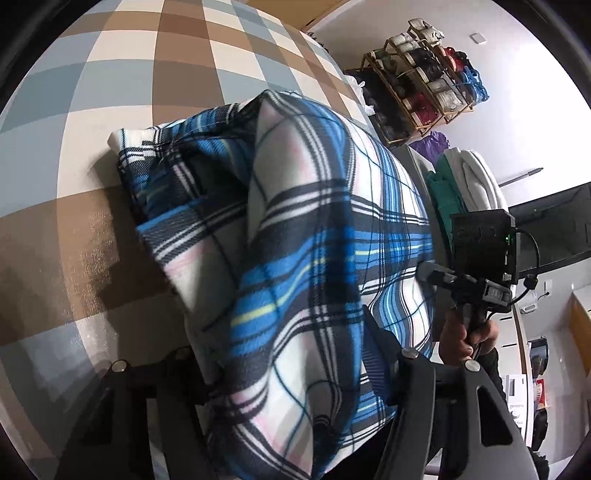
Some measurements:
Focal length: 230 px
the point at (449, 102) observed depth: 83.6 cm.
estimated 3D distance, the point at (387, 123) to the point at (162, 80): 132.7 cm.
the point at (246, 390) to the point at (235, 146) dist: 9.6 cm.
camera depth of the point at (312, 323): 8.4 cm.
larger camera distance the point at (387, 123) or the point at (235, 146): The point at (387, 123).
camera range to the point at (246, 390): 6.4 cm.
